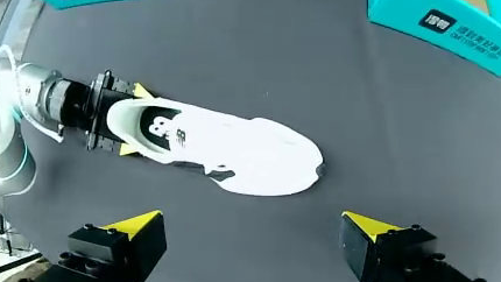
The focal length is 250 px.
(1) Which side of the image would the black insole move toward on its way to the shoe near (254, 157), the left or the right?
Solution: Right
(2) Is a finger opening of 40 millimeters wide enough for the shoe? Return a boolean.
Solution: False
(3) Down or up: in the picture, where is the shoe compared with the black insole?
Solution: Down
